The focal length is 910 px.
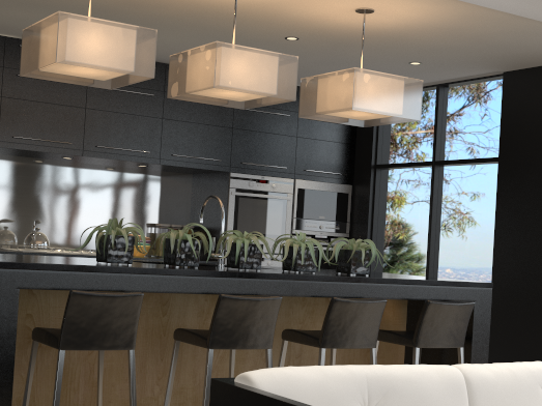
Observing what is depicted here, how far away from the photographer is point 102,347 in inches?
164

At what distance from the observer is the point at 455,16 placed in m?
5.92

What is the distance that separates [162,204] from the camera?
8657 mm

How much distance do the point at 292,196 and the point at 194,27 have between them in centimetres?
254

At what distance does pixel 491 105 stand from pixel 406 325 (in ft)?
8.44

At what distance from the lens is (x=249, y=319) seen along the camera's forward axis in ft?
15.1

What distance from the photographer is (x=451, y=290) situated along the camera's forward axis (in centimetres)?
550

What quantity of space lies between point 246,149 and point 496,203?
2.26m

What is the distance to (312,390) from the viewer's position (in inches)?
122

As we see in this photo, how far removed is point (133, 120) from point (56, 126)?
0.69 m

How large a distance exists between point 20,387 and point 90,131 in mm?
3308

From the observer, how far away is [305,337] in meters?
5.04

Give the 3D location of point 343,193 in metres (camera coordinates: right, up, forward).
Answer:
(0.70, 0.09, 9.01)

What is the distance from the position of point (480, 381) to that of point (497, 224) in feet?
13.6

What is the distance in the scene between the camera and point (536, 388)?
3.72 metres

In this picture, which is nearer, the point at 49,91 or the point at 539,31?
the point at 539,31

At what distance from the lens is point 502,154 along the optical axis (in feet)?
24.8

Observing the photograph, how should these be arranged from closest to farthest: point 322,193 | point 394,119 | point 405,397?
point 405,397 < point 394,119 < point 322,193

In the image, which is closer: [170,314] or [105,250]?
[105,250]

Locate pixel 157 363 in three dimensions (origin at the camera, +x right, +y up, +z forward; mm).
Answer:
(-635, -891, 5043)

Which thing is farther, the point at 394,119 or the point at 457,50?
the point at 457,50

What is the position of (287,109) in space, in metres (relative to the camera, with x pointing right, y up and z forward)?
(0.15, 0.88, 8.63)

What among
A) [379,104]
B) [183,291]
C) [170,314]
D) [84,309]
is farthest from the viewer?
[379,104]
